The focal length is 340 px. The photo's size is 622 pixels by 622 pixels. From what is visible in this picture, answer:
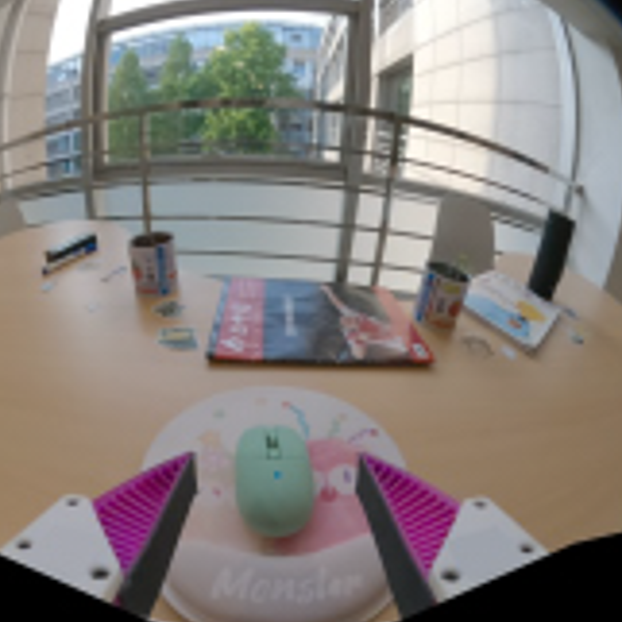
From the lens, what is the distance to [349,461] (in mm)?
272

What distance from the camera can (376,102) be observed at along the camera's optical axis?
150.5 centimetres

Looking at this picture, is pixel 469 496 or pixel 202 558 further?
pixel 469 496

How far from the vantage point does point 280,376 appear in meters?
0.363

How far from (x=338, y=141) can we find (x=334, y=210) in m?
0.385

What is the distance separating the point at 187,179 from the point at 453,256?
4.544 ft

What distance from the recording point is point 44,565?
44mm

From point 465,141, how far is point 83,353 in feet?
6.285

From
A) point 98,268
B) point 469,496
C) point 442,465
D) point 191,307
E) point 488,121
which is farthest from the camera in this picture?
point 488,121

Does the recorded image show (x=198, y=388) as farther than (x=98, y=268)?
No

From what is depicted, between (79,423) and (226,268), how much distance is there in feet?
5.653

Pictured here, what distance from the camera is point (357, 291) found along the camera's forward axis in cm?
54.6

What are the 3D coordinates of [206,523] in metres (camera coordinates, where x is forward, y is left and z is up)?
(0.204, 0.074, -0.156)

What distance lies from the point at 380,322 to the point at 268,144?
1483 millimetres

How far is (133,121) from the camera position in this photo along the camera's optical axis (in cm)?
146.1

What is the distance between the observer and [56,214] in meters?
1.667

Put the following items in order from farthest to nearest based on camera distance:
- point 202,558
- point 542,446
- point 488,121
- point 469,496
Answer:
point 488,121 → point 542,446 → point 469,496 → point 202,558

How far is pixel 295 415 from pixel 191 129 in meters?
1.723

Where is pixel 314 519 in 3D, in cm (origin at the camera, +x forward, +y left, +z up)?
(22.0, -0.7, -15.6)

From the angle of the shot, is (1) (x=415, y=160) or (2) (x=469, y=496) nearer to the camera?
(2) (x=469, y=496)

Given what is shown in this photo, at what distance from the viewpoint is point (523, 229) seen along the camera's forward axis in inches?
73.39

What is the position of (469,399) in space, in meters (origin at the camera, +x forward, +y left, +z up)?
(0.361, -0.191, -0.101)

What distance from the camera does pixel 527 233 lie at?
1.914 meters
